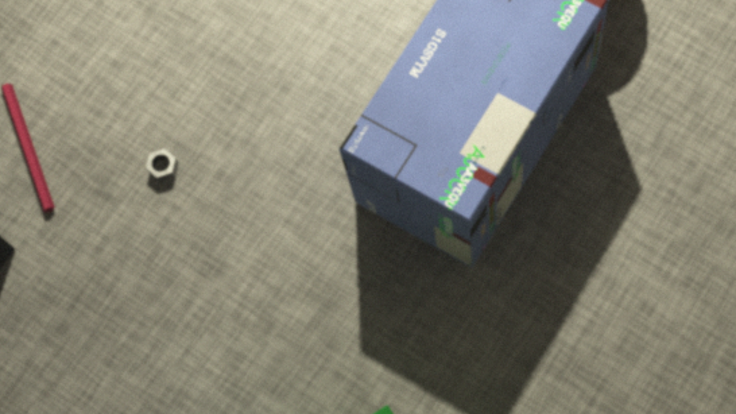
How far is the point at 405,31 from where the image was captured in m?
0.641

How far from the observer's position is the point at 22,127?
0.637m

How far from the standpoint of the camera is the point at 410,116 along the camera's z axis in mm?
551

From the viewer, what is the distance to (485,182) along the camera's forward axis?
1.766ft

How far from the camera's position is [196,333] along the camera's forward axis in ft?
1.973

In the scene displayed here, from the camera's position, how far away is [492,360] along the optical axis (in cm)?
58.5

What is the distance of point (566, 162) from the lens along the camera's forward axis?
61.2 cm

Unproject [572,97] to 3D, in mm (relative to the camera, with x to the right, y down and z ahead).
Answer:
(95, -51, 608)

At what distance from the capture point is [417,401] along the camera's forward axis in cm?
58.2

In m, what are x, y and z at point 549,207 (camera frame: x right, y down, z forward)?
(0.084, 0.000, 0.606)

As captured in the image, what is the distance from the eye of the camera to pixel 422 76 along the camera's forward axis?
0.556 metres

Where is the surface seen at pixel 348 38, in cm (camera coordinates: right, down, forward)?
(-0.9, -8.2, 64.2)

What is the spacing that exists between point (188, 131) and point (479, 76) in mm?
157
